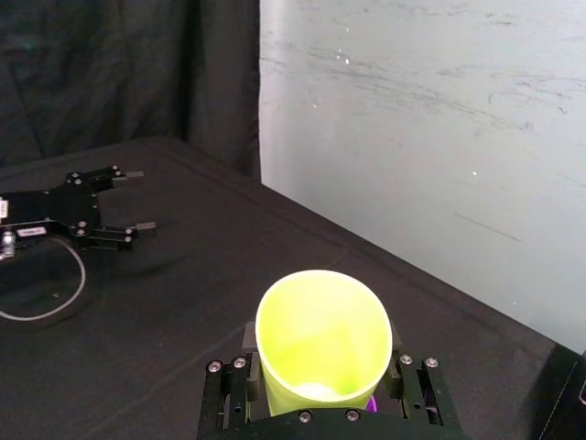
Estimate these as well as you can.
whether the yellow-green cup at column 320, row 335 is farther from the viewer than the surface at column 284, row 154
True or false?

False.

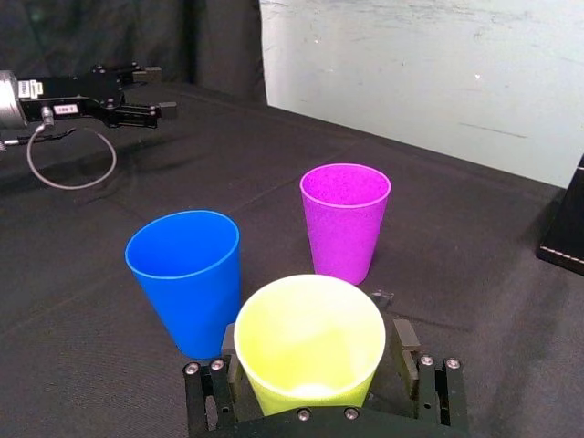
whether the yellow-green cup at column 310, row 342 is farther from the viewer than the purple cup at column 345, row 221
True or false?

False.

